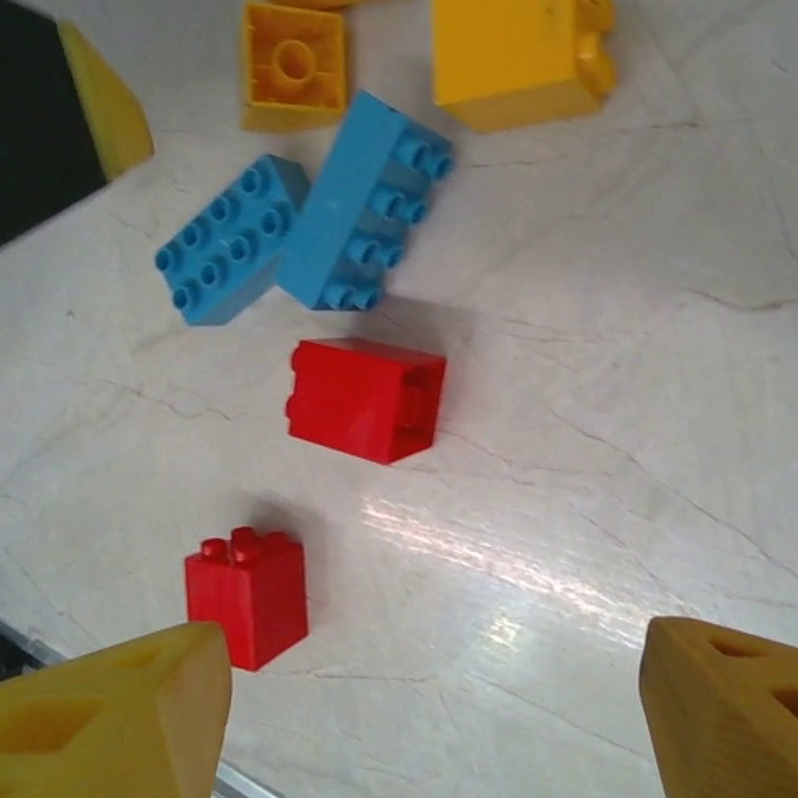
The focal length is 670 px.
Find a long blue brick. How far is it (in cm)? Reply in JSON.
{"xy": [387, 161], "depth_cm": 18.9}
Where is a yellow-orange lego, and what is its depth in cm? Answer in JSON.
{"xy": [292, 46], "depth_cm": 21.3}
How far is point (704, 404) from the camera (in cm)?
18.7
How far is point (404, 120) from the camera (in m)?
0.185
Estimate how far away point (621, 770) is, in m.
0.211
